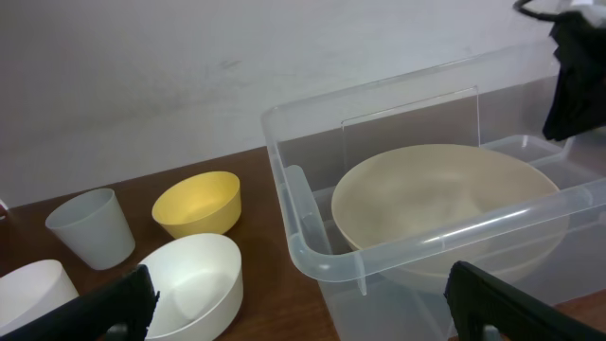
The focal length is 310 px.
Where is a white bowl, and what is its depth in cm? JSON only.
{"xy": [194, 265], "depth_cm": 33.9}
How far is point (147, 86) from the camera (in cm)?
56.2
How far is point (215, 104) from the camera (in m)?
0.589
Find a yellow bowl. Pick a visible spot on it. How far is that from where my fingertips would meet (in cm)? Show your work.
Where the fingertips would meet: pixel (301, 280), depth ≈ 9.5 cm
Yellow bowl: pixel (199, 206), depth ≈ 44.6 cm
Ahead = object depth − fingertip depth = 44.6 − 9.5 = 35.1 cm
Right of the fingertips ≈ -15.2 cm
Down from the fingertips ≈ 1.8 cm
Straight-line distance = √(ahead² + right² + down²) = √(35.1² + (-15.2)² + 1.8²) = 38.3 cm
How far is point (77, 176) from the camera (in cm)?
62.9
